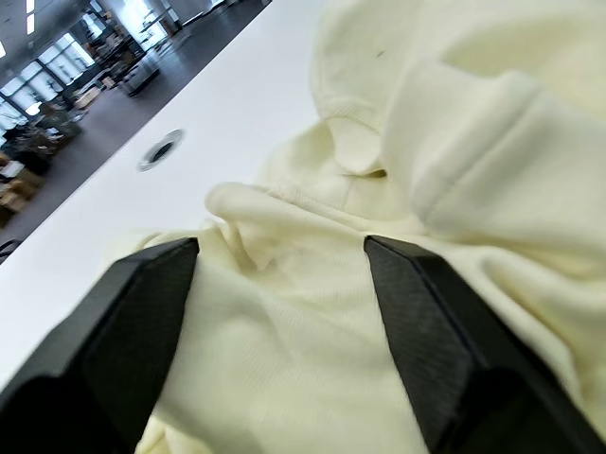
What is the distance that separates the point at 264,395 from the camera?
0.08 m

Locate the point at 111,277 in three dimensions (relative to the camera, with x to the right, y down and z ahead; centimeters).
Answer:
(-4.3, 0.8, 6.5)

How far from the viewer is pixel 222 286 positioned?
0.10m

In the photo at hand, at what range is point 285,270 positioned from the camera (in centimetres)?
11.6

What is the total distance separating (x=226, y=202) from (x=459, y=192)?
9.1 centimetres

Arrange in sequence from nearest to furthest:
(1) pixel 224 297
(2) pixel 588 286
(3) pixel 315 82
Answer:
(2) pixel 588 286, (1) pixel 224 297, (3) pixel 315 82

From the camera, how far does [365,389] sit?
0.257 feet

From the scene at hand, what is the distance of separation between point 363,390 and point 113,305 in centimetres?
6.5

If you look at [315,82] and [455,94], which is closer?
[455,94]

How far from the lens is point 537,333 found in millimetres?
58

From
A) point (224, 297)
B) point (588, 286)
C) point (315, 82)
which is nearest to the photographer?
point (588, 286)

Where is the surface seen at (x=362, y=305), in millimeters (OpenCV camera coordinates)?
(19, 21, 92)

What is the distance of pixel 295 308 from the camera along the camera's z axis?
0.09m

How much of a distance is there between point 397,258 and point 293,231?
0.179ft

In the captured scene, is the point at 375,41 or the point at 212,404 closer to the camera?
the point at 212,404

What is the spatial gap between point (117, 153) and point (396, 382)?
517 mm

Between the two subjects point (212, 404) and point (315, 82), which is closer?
point (212, 404)

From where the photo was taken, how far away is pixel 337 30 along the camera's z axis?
12.3cm

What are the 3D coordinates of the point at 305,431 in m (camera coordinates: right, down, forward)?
(0.000, 0.048, 0.072)

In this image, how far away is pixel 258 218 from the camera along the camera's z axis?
0.400 feet

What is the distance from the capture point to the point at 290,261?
0.384ft

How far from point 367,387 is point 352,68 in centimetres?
12.3
